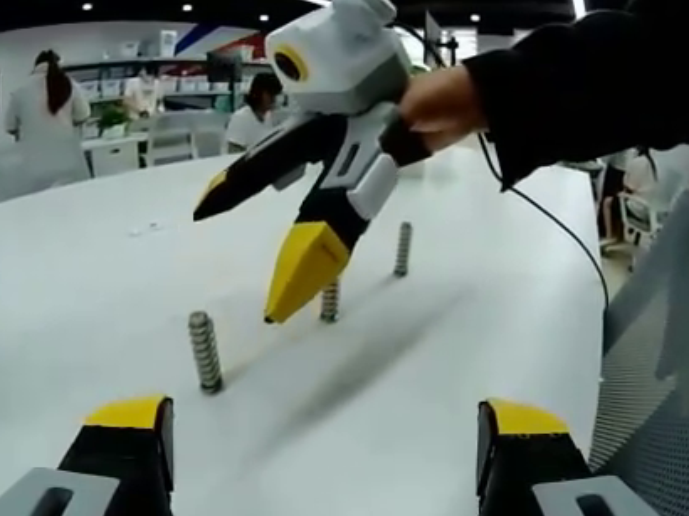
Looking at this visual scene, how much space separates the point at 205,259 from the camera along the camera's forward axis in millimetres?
399

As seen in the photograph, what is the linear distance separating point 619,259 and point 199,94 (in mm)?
5548

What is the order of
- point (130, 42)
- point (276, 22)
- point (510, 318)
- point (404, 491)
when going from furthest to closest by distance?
1. point (276, 22)
2. point (130, 42)
3. point (510, 318)
4. point (404, 491)

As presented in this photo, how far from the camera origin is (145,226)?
49.9 cm

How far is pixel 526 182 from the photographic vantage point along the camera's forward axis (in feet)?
3.304

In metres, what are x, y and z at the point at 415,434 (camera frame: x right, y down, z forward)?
(0.043, 0.105, 0.191)

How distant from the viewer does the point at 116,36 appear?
3.815 meters

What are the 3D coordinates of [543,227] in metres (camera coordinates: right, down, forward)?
(0.362, -0.050, 0.574)

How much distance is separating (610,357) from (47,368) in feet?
1.652

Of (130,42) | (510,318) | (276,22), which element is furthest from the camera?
(276,22)

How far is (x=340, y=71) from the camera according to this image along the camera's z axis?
0.599 feet

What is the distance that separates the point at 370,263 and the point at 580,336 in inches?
9.71

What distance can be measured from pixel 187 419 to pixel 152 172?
0.966 metres

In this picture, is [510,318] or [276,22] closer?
[510,318]

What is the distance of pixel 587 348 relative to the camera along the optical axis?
25.6cm

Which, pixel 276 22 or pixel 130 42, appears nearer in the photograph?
pixel 130 42

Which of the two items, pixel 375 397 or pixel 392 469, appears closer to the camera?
pixel 392 469

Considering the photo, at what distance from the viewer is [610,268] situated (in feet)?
7.612

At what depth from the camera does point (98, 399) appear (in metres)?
0.185

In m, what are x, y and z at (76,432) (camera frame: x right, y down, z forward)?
(-0.164, 0.112, 0.154)

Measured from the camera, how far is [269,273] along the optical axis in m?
0.379

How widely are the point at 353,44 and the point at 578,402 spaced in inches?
11.09

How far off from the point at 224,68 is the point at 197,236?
4.191 m
